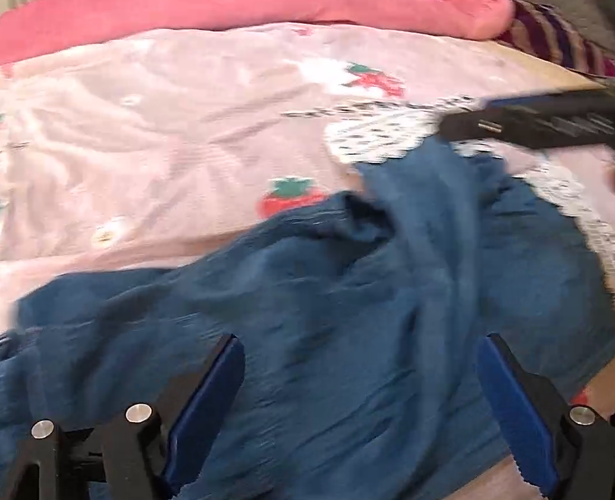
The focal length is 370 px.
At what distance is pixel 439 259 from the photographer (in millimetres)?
234

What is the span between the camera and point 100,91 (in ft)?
1.38

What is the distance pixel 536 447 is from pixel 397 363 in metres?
0.13

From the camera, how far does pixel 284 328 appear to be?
0.643ft

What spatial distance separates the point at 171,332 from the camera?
182 millimetres

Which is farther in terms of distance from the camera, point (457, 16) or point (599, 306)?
point (457, 16)

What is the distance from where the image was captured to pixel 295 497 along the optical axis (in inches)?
5.50

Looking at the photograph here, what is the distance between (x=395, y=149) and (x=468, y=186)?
3.35 inches

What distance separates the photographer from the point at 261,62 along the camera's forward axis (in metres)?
0.49

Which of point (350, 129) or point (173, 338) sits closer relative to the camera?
point (173, 338)

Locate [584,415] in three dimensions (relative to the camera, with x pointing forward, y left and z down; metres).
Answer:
(0.060, -0.062, 0.039)

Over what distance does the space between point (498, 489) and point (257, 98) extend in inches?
17.47

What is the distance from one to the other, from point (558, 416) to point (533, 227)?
245 millimetres

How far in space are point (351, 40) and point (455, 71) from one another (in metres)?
0.20

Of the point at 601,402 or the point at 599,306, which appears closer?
the point at 601,402

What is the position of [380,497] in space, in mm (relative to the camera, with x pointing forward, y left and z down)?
(140, -30, 116)

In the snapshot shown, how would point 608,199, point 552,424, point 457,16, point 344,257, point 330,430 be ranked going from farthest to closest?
point 457,16 > point 608,199 > point 344,257 > point 330,430 > point 552,424

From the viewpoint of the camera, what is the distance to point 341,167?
1.077ft

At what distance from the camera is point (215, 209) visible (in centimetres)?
28.5

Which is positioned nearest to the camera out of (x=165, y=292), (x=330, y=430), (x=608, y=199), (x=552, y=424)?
(x=552, y=424)

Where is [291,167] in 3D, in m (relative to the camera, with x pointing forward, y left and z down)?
(0.325, 0.015, -0.074)

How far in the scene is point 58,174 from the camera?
296mm

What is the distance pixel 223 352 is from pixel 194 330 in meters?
0.09
